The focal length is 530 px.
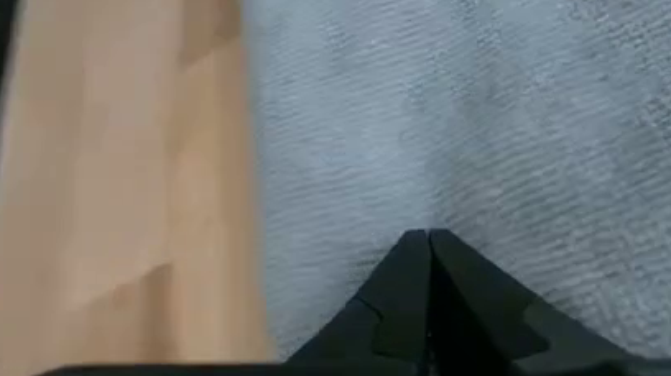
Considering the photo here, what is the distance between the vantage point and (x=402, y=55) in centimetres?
11.9

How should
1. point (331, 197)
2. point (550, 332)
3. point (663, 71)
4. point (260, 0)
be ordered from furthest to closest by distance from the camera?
1. point (260, 0)
2. point (331, 197)
3. point (663, 71)
4. point (550, 332)

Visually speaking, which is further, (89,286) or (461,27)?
(89,286)

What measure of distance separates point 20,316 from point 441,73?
125mm

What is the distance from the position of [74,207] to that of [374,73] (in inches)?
3.60

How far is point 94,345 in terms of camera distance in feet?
0.428

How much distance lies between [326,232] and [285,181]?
16 mm

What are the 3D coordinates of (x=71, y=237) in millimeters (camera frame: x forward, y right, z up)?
(148, -70, -13)

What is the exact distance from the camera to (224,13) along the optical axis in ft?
0.486

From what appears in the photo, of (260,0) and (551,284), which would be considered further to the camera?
(260,0)

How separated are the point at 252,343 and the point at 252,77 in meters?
0.062

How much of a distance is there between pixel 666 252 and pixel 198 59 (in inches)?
4.72

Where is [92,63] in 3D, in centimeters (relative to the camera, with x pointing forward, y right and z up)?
(17.3, -7.6, 4.0)

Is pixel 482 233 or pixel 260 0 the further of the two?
pixel 260 0

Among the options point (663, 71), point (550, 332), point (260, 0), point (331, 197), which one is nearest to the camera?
point (550, 332)

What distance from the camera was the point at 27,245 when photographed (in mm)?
157

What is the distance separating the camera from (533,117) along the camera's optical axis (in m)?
0.102

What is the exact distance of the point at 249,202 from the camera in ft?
0.397

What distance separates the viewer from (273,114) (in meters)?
0.124

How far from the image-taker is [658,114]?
0.090m

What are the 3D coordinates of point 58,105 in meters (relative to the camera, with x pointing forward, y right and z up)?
(0.174, -0.087, 0.026)

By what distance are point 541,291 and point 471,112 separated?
0.126ft

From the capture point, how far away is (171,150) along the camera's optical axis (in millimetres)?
139
